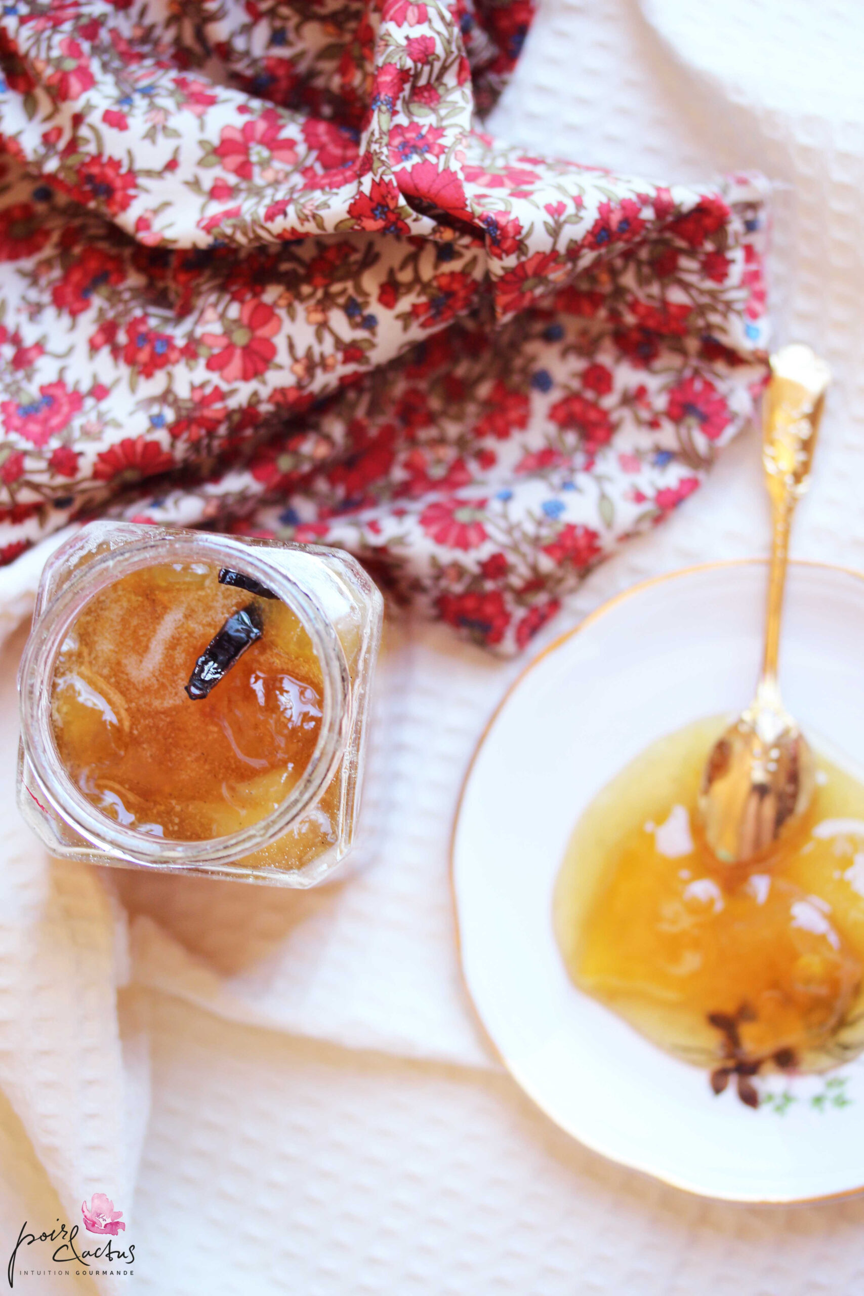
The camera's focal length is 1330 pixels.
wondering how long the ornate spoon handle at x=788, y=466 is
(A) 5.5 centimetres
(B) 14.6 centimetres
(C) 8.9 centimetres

(C) 8.9 centimetres

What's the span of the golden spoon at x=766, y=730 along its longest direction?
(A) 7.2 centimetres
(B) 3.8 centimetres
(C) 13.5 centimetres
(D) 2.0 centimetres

(C) 13.5 centimetres

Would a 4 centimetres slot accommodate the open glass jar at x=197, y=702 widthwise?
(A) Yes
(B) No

(B) No

